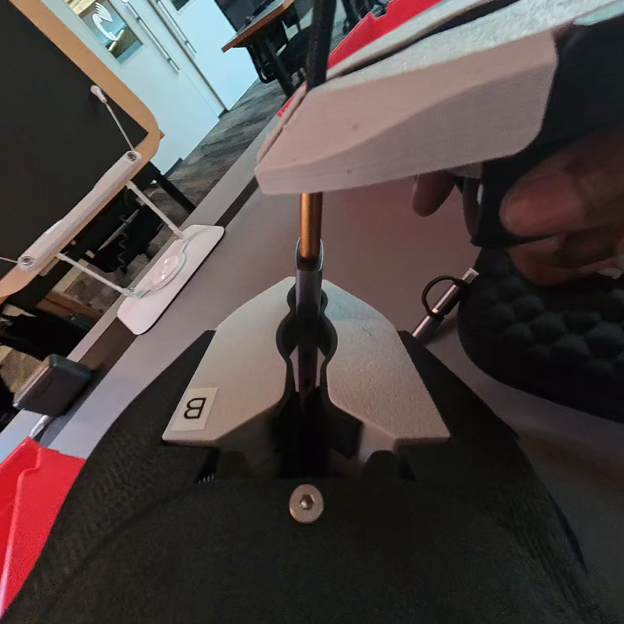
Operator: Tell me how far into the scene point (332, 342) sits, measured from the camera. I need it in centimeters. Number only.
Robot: 9.4
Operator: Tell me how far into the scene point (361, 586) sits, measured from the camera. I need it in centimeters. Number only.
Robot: 4.2
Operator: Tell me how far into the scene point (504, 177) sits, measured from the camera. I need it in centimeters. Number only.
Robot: 6.2
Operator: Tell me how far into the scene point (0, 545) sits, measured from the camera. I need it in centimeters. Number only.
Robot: 24.4
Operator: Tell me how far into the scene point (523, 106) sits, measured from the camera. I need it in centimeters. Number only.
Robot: 4.5
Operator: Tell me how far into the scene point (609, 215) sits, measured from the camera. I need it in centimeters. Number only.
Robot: 6.3
